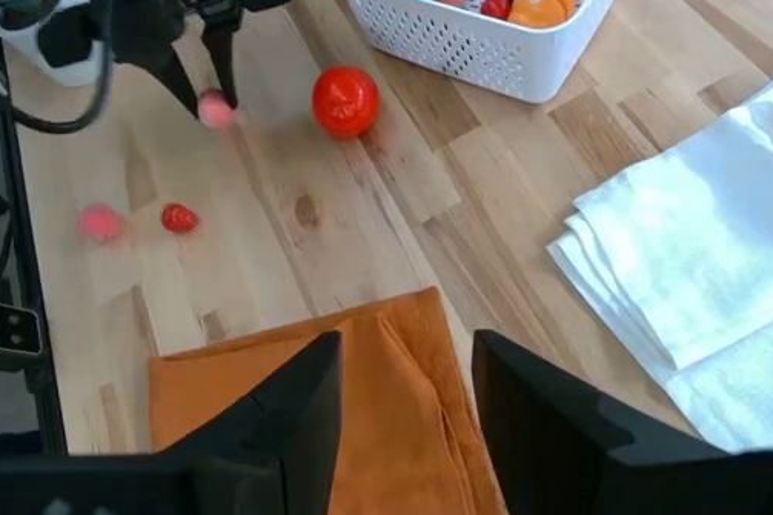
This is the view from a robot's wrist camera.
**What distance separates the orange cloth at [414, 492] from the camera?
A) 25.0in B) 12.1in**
B) 12.1in

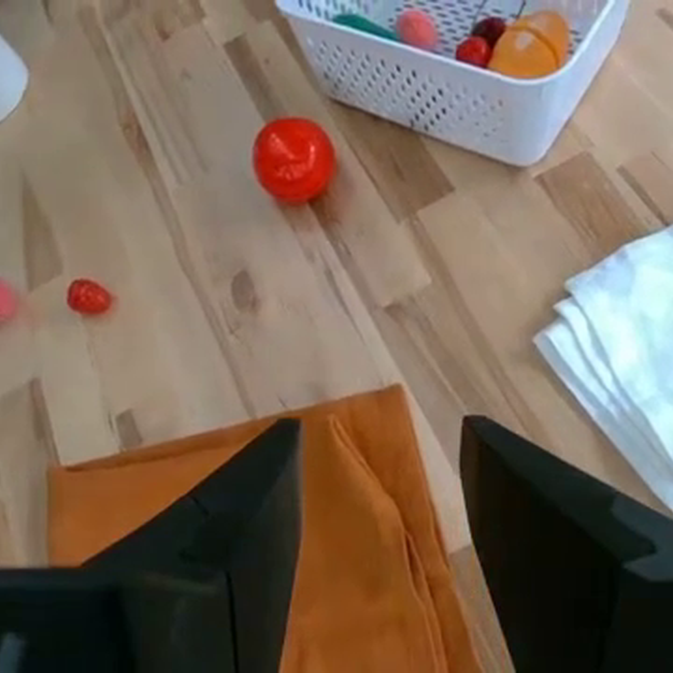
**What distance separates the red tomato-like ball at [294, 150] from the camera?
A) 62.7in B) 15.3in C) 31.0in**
B) 15.3in

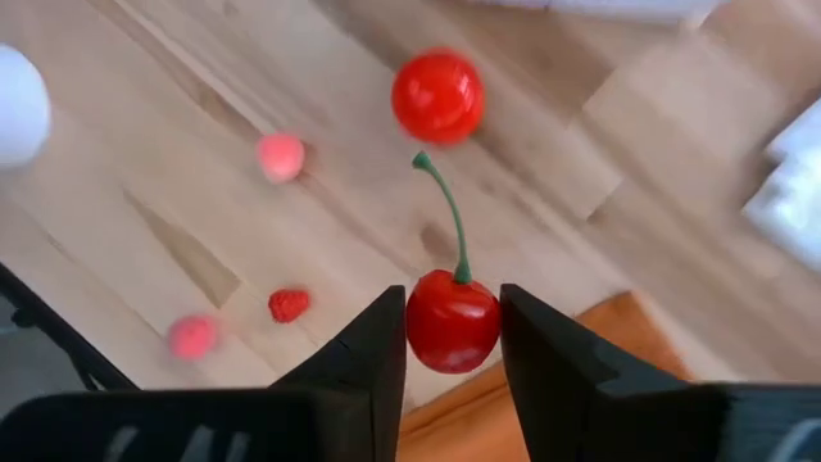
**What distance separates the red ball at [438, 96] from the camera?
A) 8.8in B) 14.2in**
A) 8.8in

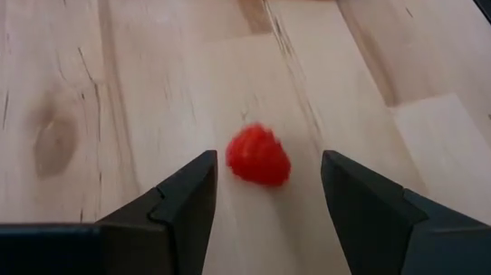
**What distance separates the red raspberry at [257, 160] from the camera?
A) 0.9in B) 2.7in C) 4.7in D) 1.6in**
C) 4.7in

